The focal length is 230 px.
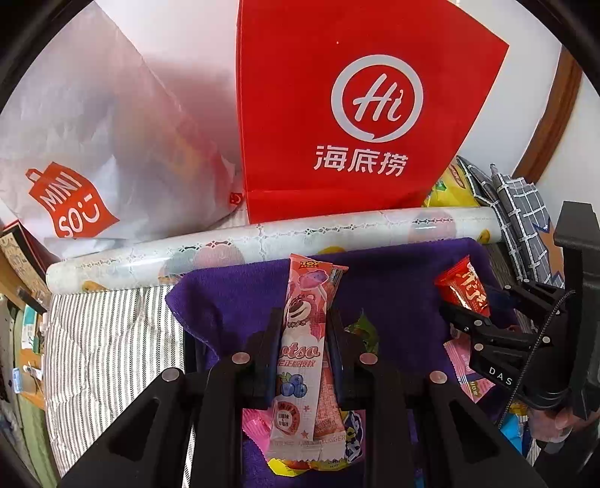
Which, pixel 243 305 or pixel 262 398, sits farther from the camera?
pixel 243 305

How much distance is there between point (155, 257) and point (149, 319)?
0.07m

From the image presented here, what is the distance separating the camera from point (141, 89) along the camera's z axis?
0.341ft

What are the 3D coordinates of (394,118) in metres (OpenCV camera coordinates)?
(0.079, -0.119, 0.165)

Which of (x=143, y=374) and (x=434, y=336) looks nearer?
(x=143, y=374)

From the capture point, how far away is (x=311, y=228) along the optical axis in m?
0.20

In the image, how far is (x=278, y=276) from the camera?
19.5 cm

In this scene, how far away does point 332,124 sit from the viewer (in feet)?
0.55

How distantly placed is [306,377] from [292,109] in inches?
6.89

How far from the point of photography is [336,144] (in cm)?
18.5

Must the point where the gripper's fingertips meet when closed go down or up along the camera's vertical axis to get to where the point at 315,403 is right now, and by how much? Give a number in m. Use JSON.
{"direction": "down", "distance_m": 0.020}

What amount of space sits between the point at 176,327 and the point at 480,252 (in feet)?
1.17

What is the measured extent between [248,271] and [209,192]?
0.10 meters

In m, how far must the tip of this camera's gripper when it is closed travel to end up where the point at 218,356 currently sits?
0.07

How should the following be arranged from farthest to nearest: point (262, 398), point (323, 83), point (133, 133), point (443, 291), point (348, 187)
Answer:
1. point (348, 187)
2. point (443, 291)
3. point (323, 83)
4. point (133, 133)
5. point (262, 398)

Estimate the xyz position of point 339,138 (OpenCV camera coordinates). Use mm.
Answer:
(30, -102, 180)

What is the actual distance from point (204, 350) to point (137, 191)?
133mm

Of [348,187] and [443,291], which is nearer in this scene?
[443,291]

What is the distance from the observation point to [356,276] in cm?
21.8

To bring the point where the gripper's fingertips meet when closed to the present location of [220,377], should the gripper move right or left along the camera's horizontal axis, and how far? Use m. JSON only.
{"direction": "left", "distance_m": 0.027}

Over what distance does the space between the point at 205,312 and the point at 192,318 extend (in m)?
0.01

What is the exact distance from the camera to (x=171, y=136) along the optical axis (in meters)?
0.15

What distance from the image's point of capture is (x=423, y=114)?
160mm

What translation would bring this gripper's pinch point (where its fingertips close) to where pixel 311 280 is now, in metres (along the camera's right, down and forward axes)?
(0.004, -0.022, -0.013)

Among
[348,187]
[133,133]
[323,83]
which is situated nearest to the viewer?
[133,133]

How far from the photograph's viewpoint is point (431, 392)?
0.05 meters

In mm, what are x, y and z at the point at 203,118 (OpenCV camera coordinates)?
(-125, -170, 231)
